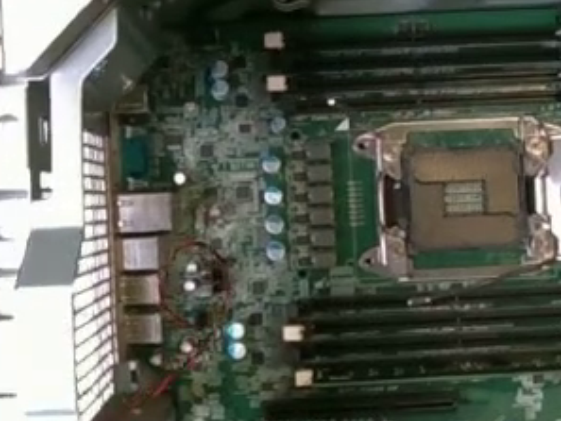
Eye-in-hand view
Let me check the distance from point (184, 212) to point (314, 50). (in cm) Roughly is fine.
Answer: 10 cm
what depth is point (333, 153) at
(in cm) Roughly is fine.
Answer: 36 cm
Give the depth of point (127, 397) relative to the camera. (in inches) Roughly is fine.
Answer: 13 in
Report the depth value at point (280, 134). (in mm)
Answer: 358 mm
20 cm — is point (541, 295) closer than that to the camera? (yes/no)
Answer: No
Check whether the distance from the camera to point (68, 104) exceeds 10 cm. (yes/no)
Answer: Yes
